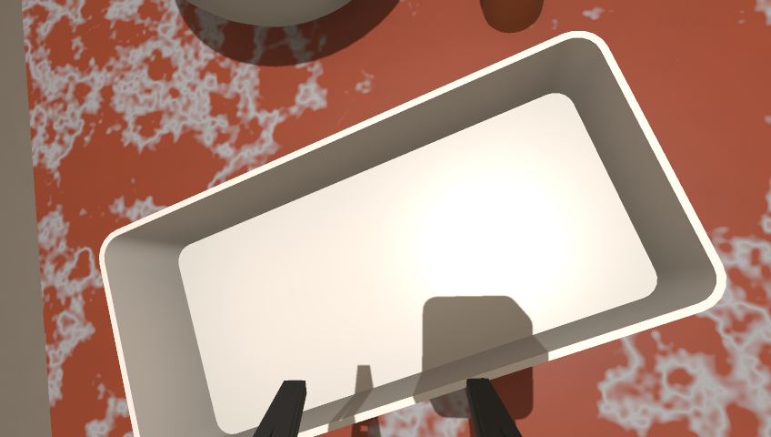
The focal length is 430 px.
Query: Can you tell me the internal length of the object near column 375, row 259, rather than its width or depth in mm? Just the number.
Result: 217
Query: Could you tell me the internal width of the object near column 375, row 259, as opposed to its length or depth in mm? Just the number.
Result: 100
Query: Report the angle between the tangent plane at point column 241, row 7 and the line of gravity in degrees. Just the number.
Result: 8
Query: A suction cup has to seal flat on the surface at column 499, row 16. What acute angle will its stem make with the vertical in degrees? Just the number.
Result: 90
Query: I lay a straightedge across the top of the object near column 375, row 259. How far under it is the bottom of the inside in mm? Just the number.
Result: 47
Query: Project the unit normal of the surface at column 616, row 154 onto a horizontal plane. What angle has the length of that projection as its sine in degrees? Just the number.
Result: 90
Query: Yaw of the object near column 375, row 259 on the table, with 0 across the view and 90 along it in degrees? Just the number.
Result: 20
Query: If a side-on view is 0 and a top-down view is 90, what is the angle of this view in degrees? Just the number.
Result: 75
